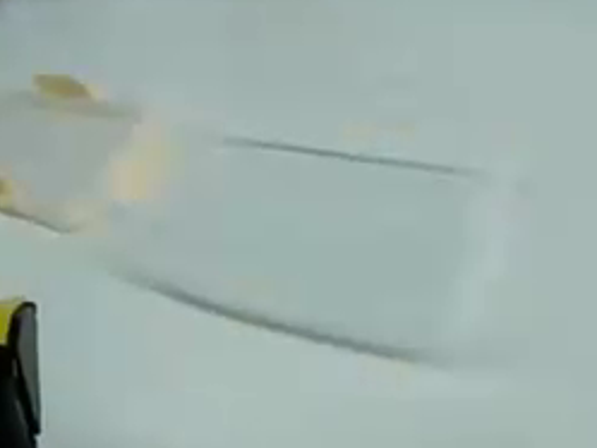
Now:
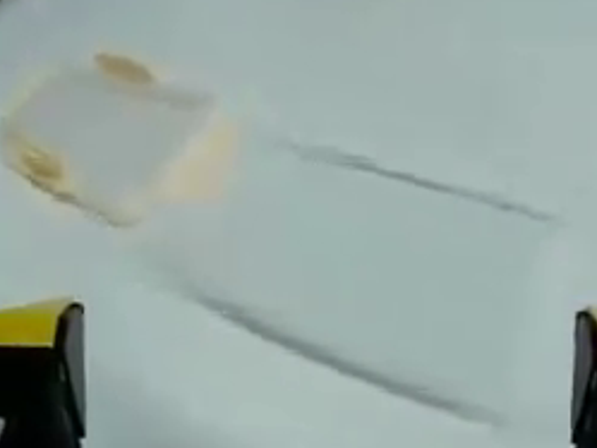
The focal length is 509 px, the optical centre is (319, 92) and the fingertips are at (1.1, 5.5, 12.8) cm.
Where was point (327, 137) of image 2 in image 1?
[267, 129]
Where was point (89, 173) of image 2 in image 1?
[33, 186]
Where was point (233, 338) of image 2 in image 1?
[188, 318]
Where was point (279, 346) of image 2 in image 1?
[233, 320]
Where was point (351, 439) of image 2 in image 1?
[311, 401]
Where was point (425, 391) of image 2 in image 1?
[376, 344]
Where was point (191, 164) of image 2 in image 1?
[134, 168]
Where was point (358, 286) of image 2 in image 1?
[304, 257]
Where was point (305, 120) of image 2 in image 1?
[243, 115]
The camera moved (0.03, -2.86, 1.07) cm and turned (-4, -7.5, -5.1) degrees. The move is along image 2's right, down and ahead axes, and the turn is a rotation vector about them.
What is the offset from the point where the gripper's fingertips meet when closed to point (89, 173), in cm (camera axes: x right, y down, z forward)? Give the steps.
Same point in image 1: (33, 186)
Lens distortion: significant, but it mostly cancels in the depth
Corrected for the turn = (33, 186) rotated by (4, 7.5, 5.1) degrees = (112, 124)
Parallax in y = 124 - 173 = -49 px
Pixels from centre = 124 - 92 = 32 px
Depth = (focal length * move down - pixels from centre * move ahead) / parallax = (509 * (-2.86) - 32 * 1.07) / (-49) = (-1455.74 - 34.24) / (-49) = -1489.98 / (-49) = 30.4 cm
Right of the camera ≈ -14.9 cm
Down from the camera ≈ 5.3 cm
Offset = (right, down, depth) - fingertips = (-14.9, 5.3, 30.4) - (1.1, 5.5, 12.8) = (-16.0, -0.2, 17.6) cm
Would the fingertips close on that exact spot? no
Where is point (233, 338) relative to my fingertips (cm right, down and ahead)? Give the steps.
Same point in image 1: (188, 318)
Lens distortion: significant, but it mostly cancels in the depth
Corrected for the turn = (188, 318) rotated by (4, 7.5, 5.1) degrees = (243, 263)
Parallax in y = 263 - 338 = -75 px
Pixels from centre = 263 - 92 = 171 px
Depth = (focal length * move down - pixels from centre * move ahead) / parallax = (509 * (-2.86) - 171 * 1.07) / (-75) = (-1455.74 - 182.97) / (-75) = -1638.71 / (-75) = 21.8 cm
Right of the camera ≈ -4.1 cm
Down from the camera ≈ 11.6 cm
Offset = (right, down, depth) - fingertips = (-4.1, 11.6, 21.8) - (1.1, 5.5, 12.8) = (-5.2, 6.1, 9.0) cm
Would the fingertips close on that exact spot? no
